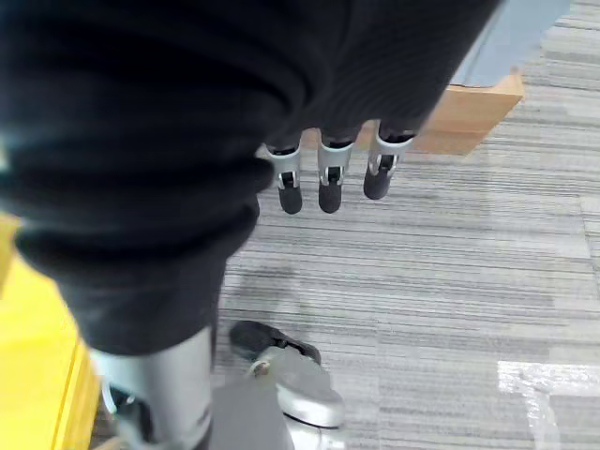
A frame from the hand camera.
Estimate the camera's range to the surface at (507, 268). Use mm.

679

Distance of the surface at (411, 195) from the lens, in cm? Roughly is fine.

73

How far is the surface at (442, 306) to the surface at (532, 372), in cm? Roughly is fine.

22

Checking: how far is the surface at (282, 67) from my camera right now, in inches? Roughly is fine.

2

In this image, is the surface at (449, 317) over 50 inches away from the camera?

No

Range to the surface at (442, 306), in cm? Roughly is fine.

65

